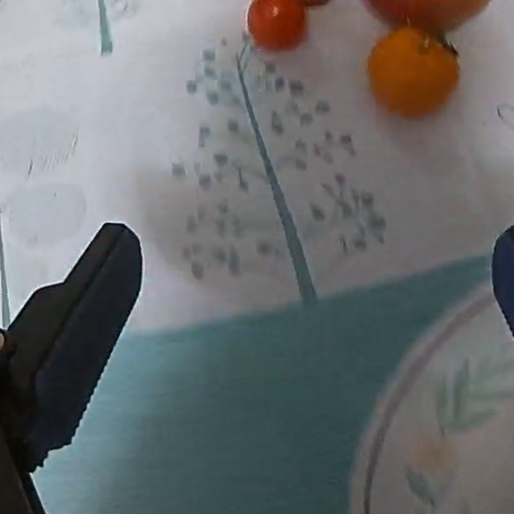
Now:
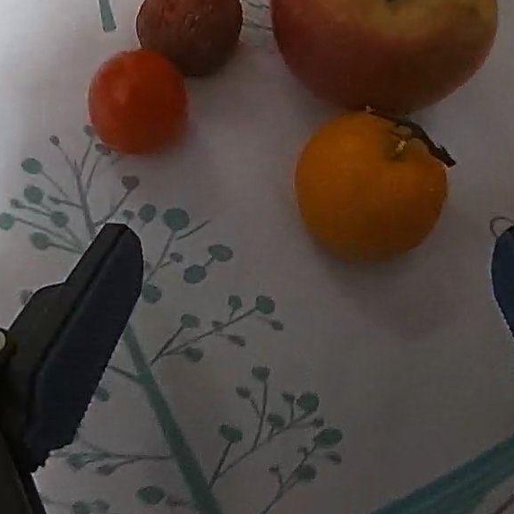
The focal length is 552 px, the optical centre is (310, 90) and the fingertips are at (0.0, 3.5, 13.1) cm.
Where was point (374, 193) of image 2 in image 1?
[409, 71]
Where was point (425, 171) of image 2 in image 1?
[441, 62]
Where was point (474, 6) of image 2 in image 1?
out of view
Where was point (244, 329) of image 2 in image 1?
[332, 152]
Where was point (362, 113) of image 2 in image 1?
[405, 27]
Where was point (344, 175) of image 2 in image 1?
[393, 64]
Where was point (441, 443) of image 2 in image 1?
[449, 241]
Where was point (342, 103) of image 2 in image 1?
[396, 21]
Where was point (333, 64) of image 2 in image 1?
out of view
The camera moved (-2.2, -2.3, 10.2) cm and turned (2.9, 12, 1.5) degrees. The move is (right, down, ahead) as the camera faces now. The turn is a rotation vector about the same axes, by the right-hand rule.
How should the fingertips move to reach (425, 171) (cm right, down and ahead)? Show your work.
Same point in image 1: (441, 62)
Lens distortion: small
Corrected for the turn = (441, 62) rotated by (-2.9, -12, -1.5) degrees = (323, 89)
Parallax in x = 323 - 425 = -102 px
Pixels from centre = 323 - 310 = 13 px
Depth = (focal length * move right - pixels from centre * move ahead) / parallax = (552 * (-2.2) - 13 * 10.2) / (-102) = (-1214.4 - 132.6) / (-102) = -1347 / (-102) = 13.2 cm
Right of the camera = (x - centre x) * depth / focal length = (425 - 310) * 13.2 / 552 = 2.8 cm
Down from the camera = (y - centre y) * depth / focal length = (171 - 90) * 13.2 / 552 = 1.9 cm
Offset = (right, down, depth) - fingertips = (2.8, 1.9, 13.2) - (0.0, 3.5, 13.1) = (2.8, -1.6, 0.1) cm
Between the fingers? maybe
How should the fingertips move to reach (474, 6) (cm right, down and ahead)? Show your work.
Same point in image 1: out of view, so can't triangulate
Estimated depth ~ 14.0 cm
Right of the camera ~ 4.3 cm
Down from the camera ~ -2.2 cm
Offset = (right, down, depth) - fingertips = (4.3, -2.2, 14.0) - (0.0, 3.5, 13.1) = (4.3, -5.7, 0.9) cm
Between the fingers? no
